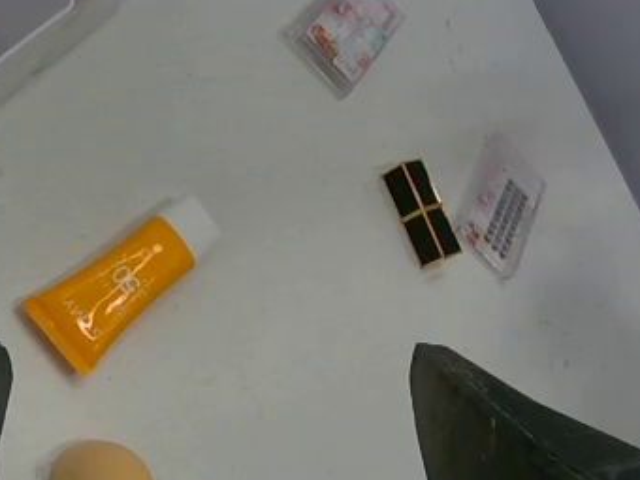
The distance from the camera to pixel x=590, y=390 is 61 cm.
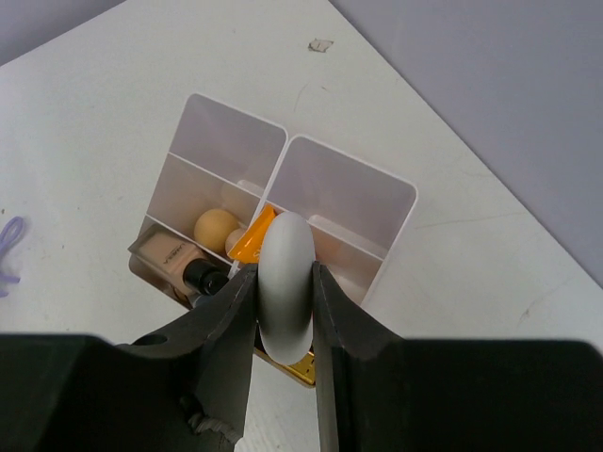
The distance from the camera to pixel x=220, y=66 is 48 cm.
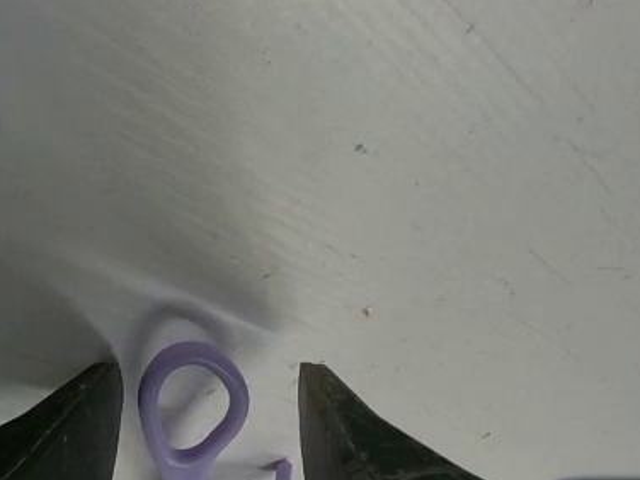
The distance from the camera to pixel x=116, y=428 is 14 cm.
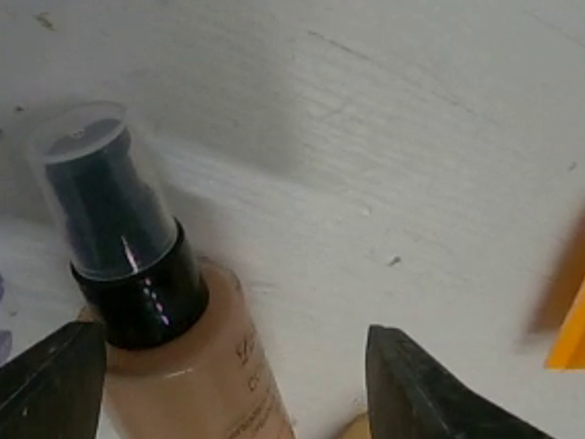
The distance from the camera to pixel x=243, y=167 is 17 cm.
